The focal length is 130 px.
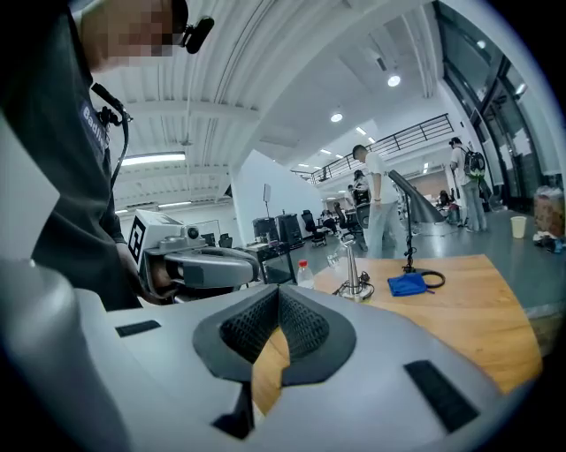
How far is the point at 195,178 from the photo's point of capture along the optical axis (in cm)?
350.4

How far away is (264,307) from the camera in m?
0.087

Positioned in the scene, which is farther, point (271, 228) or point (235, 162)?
point (271, 228)

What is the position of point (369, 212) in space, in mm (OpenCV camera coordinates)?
(1511, -184, 2091)

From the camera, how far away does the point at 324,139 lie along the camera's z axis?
14.020 feet

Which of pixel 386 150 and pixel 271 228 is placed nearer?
pixel 271 228

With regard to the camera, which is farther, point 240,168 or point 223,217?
point 223,217

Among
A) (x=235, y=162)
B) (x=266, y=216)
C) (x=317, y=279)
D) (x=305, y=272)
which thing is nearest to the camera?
(x=305, y=272)

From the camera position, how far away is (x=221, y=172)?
10.884 ft

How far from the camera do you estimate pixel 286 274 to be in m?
2.029

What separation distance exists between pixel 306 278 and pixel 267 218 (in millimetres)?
3130

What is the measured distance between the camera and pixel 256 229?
3.398 meters

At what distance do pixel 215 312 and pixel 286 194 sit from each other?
4418 millimetres

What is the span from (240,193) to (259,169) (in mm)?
1028

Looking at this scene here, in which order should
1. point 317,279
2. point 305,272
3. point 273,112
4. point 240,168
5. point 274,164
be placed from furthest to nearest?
point 274,164 → point 240,168 → point 273,112 → point 317,279 → point 305,272

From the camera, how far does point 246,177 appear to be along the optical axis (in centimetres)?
351.2

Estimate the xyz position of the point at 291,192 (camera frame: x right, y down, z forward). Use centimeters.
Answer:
(30.3, -105.9, 449.9)

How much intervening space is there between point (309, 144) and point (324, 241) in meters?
3.490

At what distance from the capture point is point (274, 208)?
399.5 cm

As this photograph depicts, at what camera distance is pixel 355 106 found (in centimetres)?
334.3

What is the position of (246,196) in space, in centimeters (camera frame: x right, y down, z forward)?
(-96.5, -70.5, 345.5)

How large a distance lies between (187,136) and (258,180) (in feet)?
7.748

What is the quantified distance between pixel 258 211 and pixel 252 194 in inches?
19.45
